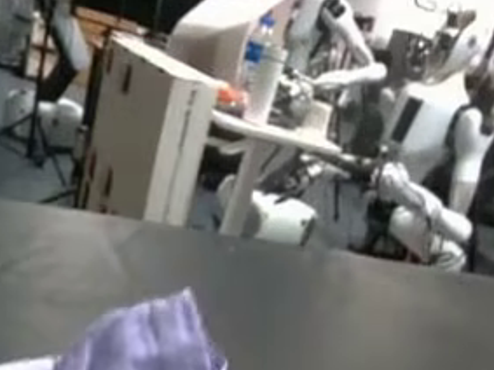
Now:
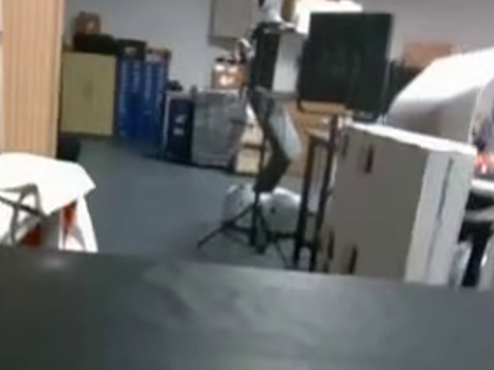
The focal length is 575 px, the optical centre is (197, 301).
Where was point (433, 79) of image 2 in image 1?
[215, 6]
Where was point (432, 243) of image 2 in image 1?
[174, 172]
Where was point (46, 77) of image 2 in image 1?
out of view
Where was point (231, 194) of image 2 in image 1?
[11, 99]
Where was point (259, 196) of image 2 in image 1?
[38, 104]
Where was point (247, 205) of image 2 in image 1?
[26, 112]
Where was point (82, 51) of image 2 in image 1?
out of view
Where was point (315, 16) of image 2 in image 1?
out of view
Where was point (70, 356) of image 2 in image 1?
out of view
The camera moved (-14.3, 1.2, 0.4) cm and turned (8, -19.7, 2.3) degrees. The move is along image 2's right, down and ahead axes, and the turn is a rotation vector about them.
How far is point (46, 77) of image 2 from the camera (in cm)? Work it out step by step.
Match in image 1: out of view, so can't triangulate
Depth ≈ 232.5 cm
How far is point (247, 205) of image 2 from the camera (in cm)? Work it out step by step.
Match in image 1: (26, 112)
Lens distortion: small
With the camera's turn undone = (26, 112) rotated by (-8, 19.7, -2.3) degrees = (226, 207)
Parallax in x = 226 - 247 = -21 px
Pixels from centre = 226 - 197 = 29 px
Depth = (focal length × move right - pixels from centre × move ahead) / parallax = (575 × (-14.3) - 29 × 0.4) / (-21) = (-8222.5 - 11.6) / (-21) = -8234.1 / (-21) = 392.1 cm
